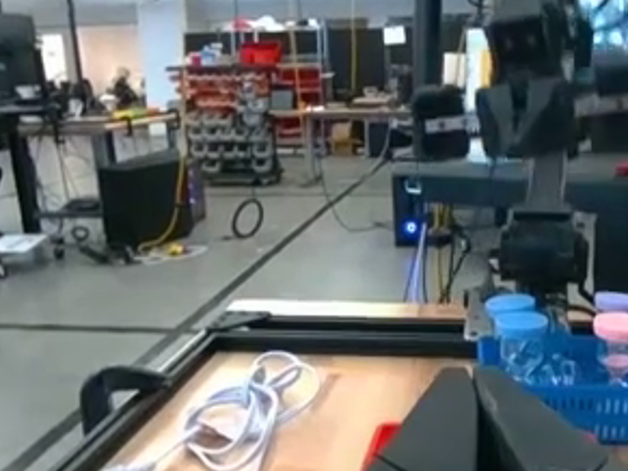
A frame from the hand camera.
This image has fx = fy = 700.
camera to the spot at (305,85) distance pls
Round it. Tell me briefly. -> Measured from the camera, the spot at (305,85) is 5.2 meters away.
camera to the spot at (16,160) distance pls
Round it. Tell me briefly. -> Measured from the camera, the spot at (16,160) is 4.3 meters away.
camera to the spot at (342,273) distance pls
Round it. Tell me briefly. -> Measured from the camera, the spot at (342,273) is 3.7 meters away.
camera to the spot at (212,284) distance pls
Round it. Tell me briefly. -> Measured from the camera, the spot at (212,284) is 3.8 meters away.
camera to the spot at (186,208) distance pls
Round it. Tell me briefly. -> Measured from the camera, the spot at (186,208) is 4.6 meters away.
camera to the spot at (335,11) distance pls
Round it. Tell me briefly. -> Measured from the camera, the spot at (335,11) is 5.1 meters away.
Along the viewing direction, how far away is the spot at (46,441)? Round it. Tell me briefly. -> In camera coordinates, the spot at (46,441) has a depth of 2.3 meters.
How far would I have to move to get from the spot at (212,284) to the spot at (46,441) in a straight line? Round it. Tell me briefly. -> The distance of the spot at (212,284) from the spot at (46,441) is about 1.6 meters.
